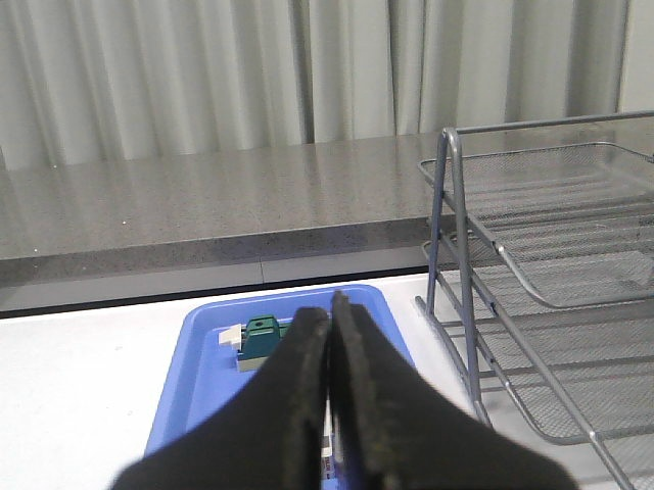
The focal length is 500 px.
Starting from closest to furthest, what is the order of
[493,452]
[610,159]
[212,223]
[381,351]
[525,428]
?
1. [493,452]
2. [381,351]
3. [525,428]
4. [610,159]
5. [212,223]

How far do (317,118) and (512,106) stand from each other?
1.673 feet

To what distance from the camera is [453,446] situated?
6.4 cm

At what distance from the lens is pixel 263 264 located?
29.78 inches

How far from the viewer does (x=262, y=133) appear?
128.4cm

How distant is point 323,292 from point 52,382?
0.344 meters

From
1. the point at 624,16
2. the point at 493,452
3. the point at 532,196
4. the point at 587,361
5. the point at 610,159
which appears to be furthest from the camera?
the point at 624,16

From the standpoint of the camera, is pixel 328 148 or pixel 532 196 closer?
pixel 532 196

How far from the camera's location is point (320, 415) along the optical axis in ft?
0.290

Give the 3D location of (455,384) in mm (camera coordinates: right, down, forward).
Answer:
(137, 175, 543)

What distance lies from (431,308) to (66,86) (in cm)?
102.2

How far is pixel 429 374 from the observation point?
0.563 meters

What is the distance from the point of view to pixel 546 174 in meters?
0.684

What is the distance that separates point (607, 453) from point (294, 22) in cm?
108.3

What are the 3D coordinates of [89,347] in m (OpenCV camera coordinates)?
(-0.309, 0.163, 0.655)

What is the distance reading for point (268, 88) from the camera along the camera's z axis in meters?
1.247

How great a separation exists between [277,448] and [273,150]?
1.212 meters

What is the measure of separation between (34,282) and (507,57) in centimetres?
110.5

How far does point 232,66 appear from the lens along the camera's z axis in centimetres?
118.3

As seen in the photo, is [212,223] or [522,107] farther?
[522,107]

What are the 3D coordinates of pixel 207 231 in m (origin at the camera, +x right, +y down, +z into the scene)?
(-0.181, 0.013, 0.757)

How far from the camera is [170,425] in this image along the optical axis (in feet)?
1.571
